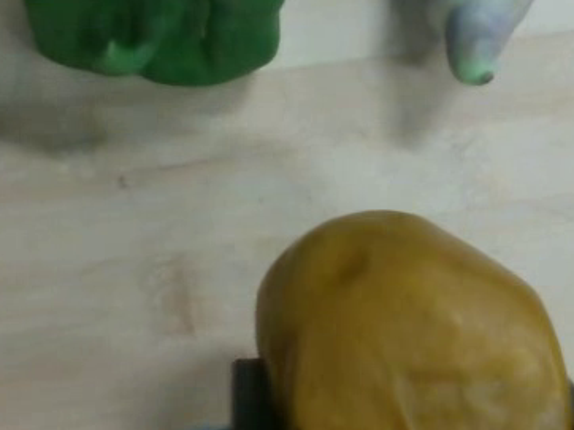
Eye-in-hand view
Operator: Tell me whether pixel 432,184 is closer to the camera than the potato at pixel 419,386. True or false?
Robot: False.
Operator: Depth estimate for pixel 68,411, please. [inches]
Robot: ~9.5 inches.
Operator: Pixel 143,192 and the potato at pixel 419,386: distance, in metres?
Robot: ~0.130 metres.
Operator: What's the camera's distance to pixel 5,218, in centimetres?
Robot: ~24.9 centimetres.
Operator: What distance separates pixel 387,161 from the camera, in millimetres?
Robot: ~267 millimetres.
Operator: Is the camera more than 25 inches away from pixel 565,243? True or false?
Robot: False.
